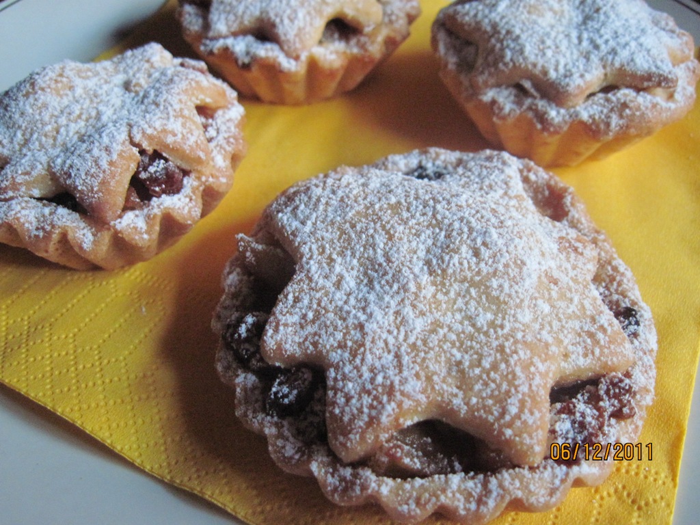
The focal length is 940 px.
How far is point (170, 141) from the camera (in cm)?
15.8
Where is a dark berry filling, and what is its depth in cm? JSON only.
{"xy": [248, 342], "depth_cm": 14.2}
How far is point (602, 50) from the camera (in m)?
0.170
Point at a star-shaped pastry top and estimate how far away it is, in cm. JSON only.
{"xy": [435, 301], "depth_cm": 13.6}
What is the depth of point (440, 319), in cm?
13.5
